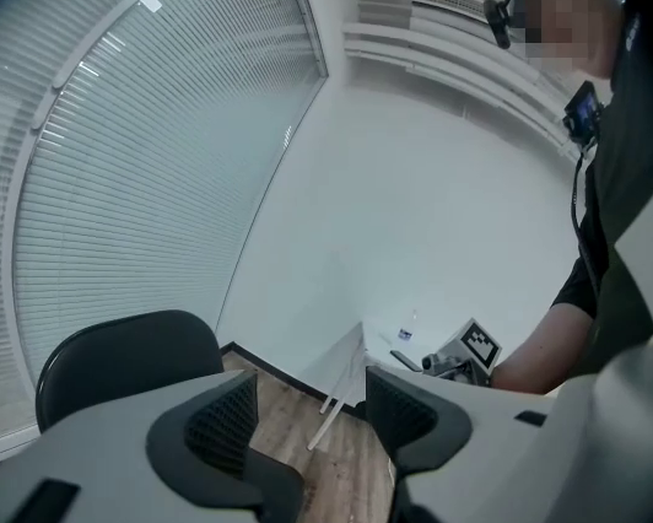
**Question:** Give me the range from the camera to the spot at pixel (265, 228). (in m) Just the number.
**Answer:** 1.36

**Question:** Order the spot at pixel (192, 155) and the spot at pixel (363, 282) by distance to the camera: which is closest?
**Answer:** spot at pixel (192, 155)

**Question:** How far is the spot at pixel (265, 228) from the spot at pixel (319, 422) (m)? Just the number.
**Answer:** 1.47

**Question:** How far are the spot at pixel (352, 116) and the spot at pixel (192, 155) from each other (m)? Just the number.
**Answer:** 1.23

